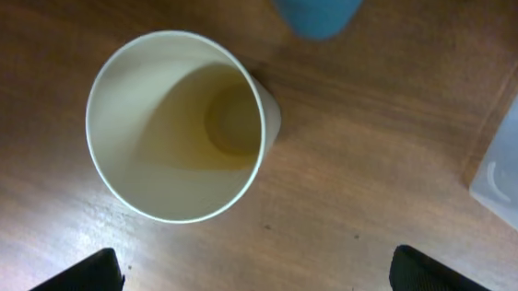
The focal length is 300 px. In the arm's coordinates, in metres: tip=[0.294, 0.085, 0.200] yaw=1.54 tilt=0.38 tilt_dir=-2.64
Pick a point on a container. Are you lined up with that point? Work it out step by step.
Container: at (511, 189)
Going straight down, the gripper lands at: (299, 164)
Error right in the picture ≈ 0.191 m
Error up in the picture ≈ -0.015 m
Picture right, in the arm's axes = (cos(yaw), sin(yaw)) = (cos(1.54), sin(1.54)) = (0.031, 1.000)
Picture up, in the arm's axes = (-sin(yaw), cos(yaw)) = (-1.000, 0.031)
Move = error right × picture right + error up × picture up = 0.191 × (0.031, 1.000) + (-0.015) × (-1.000, 0.031) = (0.021, 0.191) m
New position = tip + move = (0.294, 0.085) + (0.021, 0.191) = (0.315, 0.276) m
Length of the move = √(0.021² + 0.191²) = 0.192 m
Lined up (within 0.02 m)? 0.192 ≥ 0.02, so no
